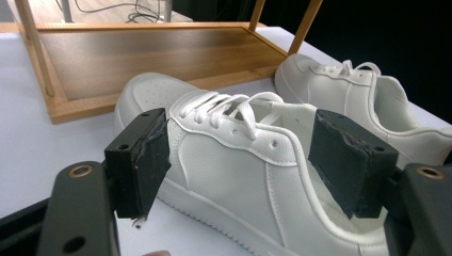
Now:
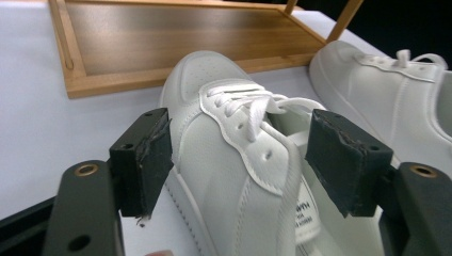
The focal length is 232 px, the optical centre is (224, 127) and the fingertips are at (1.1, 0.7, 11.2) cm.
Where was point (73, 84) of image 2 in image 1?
[55, 110]
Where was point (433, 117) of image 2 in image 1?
[373, 115]
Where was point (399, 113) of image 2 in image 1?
[348, 113]
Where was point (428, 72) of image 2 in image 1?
[365, 77]
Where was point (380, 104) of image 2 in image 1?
[333, 106]
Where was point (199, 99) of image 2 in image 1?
[177, 122]
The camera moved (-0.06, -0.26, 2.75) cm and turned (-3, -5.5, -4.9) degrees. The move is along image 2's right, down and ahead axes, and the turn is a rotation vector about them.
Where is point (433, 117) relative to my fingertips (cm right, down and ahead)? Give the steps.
In image 1: (373, 115)
Lens distortion: small
Corrected for the turn = (373, 115) rotated by (3, 5.5, 4.9) degrees = (408, 116)
Shift in x = 408 - 433 = -25 px
Pixels from centre = 408 - 224 = 184 px
Depth = (focal length * move right - pixels from centre * move ahead) / shift = (232 * (-0.06) - 184 * 2.75) / (-25) = (-13.92 - 506) / (-25) = -519.92 / (-25) = 20.8 cm
Right of the camera ~ 18.9 cm
Down from the camera ~ -0.9 cm
Offset = (right, down, depth) - fingertips = (18.9, -0.9, 20.8) - (1.1, 0.7, 11.2) = (17.8, -1.6, 9.6) cm
Between the fingers? no
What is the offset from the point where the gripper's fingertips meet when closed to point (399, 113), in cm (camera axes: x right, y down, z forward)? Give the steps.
In image 1: (348, 113)
Lens distortion: small
Corrected for the turn = (348, 113) rotated by (3, 5.5, 4.9) degrees = (380, 112)
Shift in x = 380 - 399 = -19 px
Pixels from centre = 380 - 224 = 156 px
Depth = (focal length * move right - pixels from centre * move ahead) / shift = (232 * (-0.06) - 156 * 2.75) / (-19) = (-13.92 - 429) / (-19) = -442.92 / (-19) = 23.3 cm
Right of the camera ~ 17.8 cm
Down from the camera ~ -1.4 cm
Offset = (right, down, depth) - fingertips = (17.8, -1.4, 23.3) - (1.1, 0.7, 11.2) = (16.7, -2.1, 12.1) cm
Between the fingers? no
